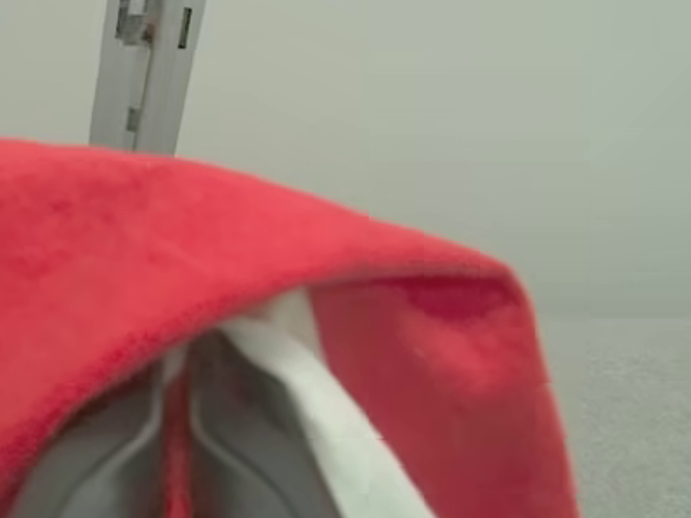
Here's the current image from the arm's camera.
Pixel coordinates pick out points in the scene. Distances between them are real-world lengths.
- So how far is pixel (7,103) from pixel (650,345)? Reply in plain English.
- A string stretched from pixel (7,103) to pixel (650,345) would measure 51.4 centimetres.
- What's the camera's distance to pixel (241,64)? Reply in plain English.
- Pixel (241,64) has a depth from the camera of 73.2 centimetres.
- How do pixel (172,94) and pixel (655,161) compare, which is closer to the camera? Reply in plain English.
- Of pixel (172,94) and pixel (655,161), the one in front from the camera's view is pixel (172,94).
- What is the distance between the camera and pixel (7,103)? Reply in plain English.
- Pixel (7,103) appears at a camera distance of 65.6 centimetres.
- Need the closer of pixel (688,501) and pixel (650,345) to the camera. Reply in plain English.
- Comparing how far pixel (688,501) and pixel (650,345) are from the camera, the nearer is pixel (688,501).
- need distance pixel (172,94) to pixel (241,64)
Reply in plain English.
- The actual distance between pixel (172,94) and pixel (241,64) is close to 6.6 centimetres.
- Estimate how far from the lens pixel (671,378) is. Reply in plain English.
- Along the camera's viewing axis, pixel (671,378) is 59.8 centimetres out.
